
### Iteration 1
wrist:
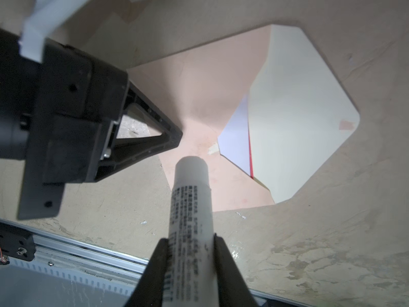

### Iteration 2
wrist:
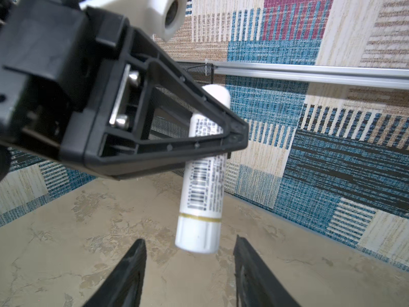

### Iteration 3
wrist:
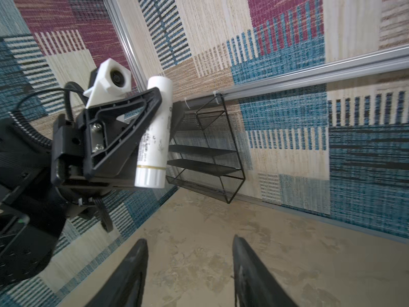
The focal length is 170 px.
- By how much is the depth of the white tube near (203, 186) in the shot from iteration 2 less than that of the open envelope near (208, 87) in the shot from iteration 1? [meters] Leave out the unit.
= 0.048

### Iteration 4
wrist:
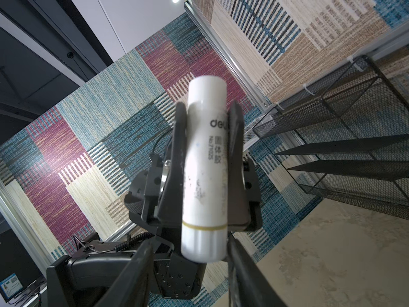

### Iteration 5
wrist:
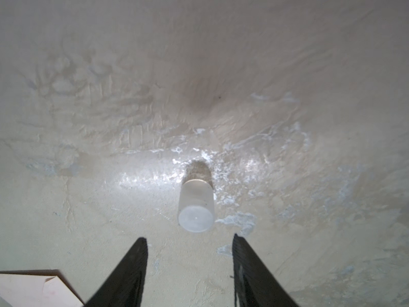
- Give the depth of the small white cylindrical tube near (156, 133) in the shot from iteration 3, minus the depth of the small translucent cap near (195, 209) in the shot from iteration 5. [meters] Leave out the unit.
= 0.027
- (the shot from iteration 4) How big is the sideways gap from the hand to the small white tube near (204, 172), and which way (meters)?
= right 0.008
